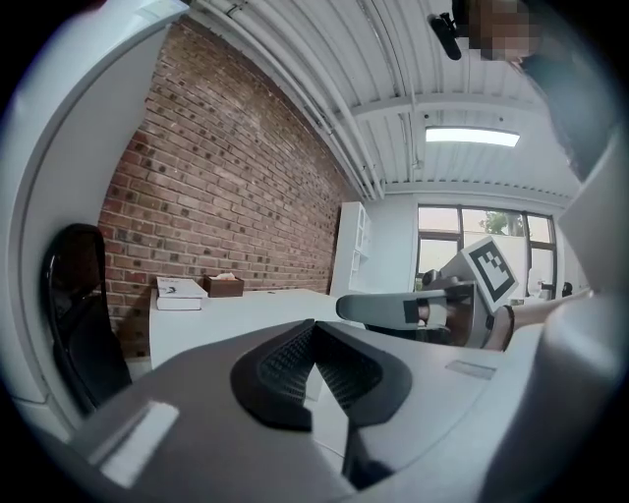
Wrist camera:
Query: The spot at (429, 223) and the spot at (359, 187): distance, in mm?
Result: 2073
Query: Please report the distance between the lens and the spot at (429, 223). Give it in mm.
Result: 3195
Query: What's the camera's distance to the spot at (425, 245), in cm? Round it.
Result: 324
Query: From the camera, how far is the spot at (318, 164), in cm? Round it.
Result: 174
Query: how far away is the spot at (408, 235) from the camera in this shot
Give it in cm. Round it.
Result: 314
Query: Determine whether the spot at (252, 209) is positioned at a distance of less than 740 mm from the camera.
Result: No.
